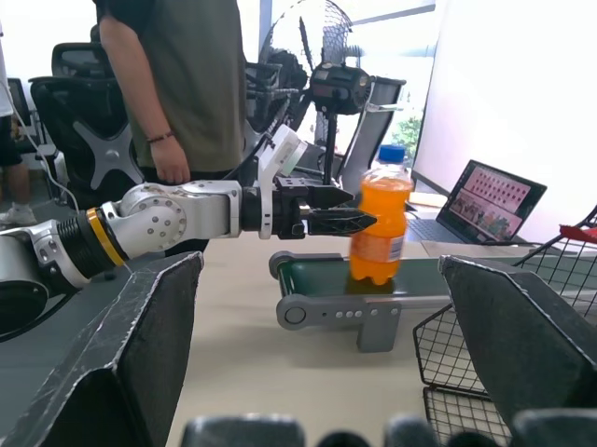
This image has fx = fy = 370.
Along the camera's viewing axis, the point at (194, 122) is 948 millimetres out.
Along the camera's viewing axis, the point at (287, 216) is 380 millimetres out.
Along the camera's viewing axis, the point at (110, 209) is 338 millimetres out.
